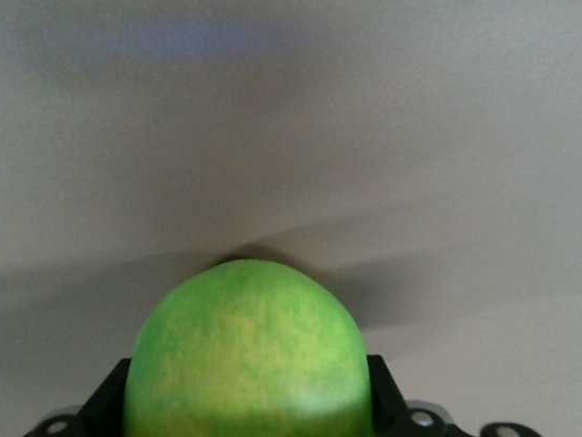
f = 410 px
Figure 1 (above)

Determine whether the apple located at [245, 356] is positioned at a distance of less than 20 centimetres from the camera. yes
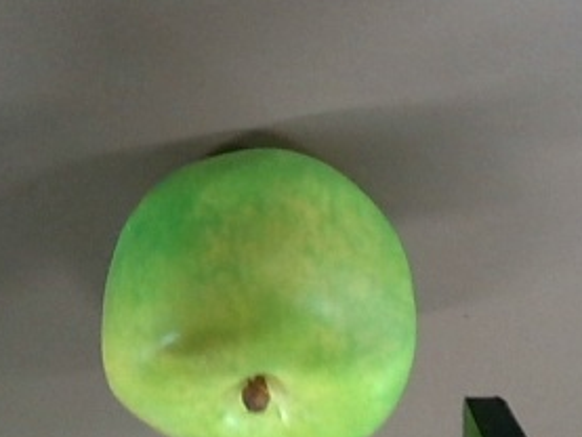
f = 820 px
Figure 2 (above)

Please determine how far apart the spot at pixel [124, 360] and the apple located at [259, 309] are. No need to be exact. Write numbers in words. four centimetres
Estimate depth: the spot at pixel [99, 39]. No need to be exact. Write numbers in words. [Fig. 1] eleven centimetres
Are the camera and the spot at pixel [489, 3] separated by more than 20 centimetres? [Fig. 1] no
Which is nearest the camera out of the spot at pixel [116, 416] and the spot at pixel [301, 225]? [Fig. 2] the spot at pixel [301, 225]
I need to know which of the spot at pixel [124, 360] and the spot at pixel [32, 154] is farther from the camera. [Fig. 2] the spot at pixel [32, 154]
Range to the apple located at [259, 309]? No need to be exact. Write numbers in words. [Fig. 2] eighteen centimetres
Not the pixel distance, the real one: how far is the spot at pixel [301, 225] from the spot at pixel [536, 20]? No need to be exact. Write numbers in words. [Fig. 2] nine centimetres
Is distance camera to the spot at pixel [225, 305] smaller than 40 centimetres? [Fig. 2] yes
